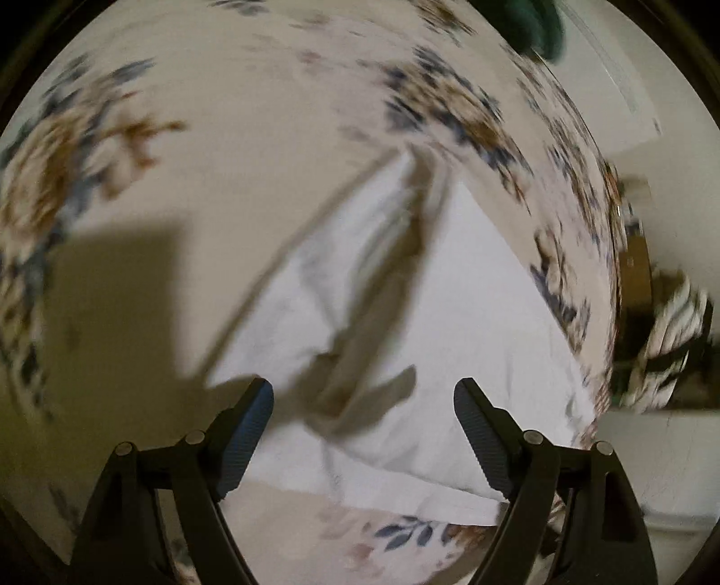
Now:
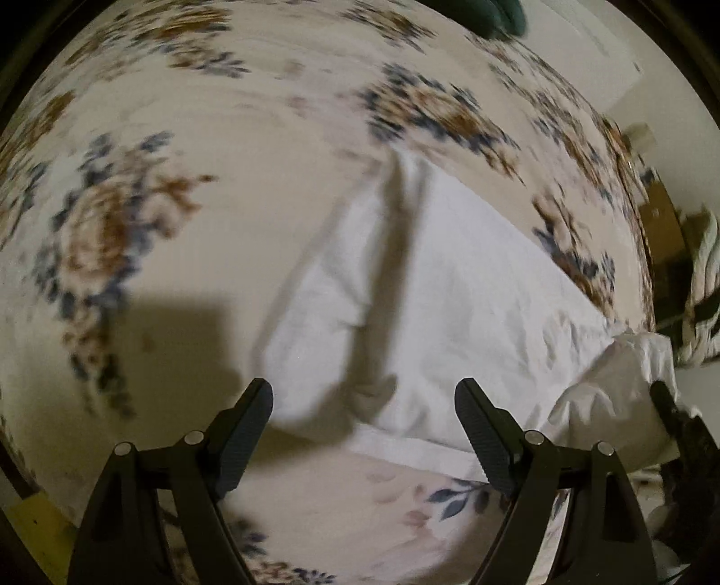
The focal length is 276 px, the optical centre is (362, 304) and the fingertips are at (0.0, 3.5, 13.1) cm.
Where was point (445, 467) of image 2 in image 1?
[400, 503]
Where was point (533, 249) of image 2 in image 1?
[530, 285]
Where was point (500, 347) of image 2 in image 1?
[489, 378]
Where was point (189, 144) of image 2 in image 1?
[169, 79]
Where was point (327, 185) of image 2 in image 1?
[324, 166]
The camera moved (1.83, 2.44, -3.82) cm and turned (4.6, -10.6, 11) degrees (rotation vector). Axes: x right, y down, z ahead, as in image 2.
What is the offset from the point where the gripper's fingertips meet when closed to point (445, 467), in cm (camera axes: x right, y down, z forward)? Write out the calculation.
In image 1: (400, 503)
Lens distortion: too large to triangulate
Depth by eye ≈ 17.4 cm
Right of the camera ≈ 6.2 cm
Down from the camera ≈ 12.2 cm
Offset = (right, down, depth) - fingertips = (6.2, 12.2, 17.4) - (0.0, 3.5, 13.1) = (6.2, 8.7, 4.3) cm
Between the fingers? no
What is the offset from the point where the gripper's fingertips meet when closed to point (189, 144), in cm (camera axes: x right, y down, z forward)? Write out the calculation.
In image 1: (169, 79)
Lens distortion: too large to triangulate
Depth by eye ≈ 17.1 cm
Right of the camera ≈ -14.8 cm
Down from the camera ≈ -13.7 cm
Offset = (right, down, depth) - fingertips = (-14.8, -13.7, 17.1) - (0.0, 3.5, 13.1) = (-14.8, -17.2, 4.0) cm
Between the fingers? no
